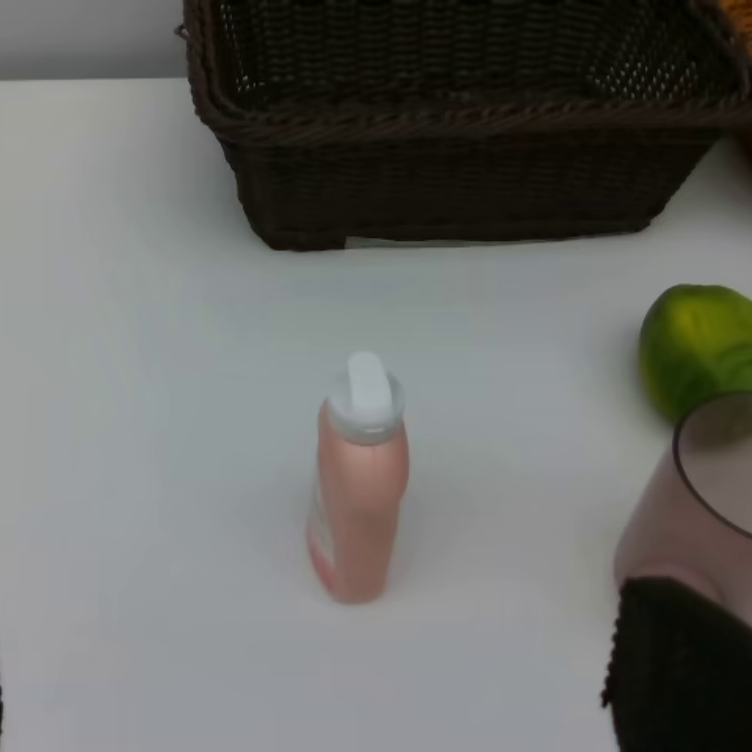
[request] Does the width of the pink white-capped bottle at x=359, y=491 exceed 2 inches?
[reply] no
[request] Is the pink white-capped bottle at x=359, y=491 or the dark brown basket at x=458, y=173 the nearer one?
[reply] pink white-capped bottle
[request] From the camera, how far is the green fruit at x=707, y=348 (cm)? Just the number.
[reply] 43
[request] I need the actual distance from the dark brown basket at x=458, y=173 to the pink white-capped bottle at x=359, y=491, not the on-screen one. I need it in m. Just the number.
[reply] 0.21
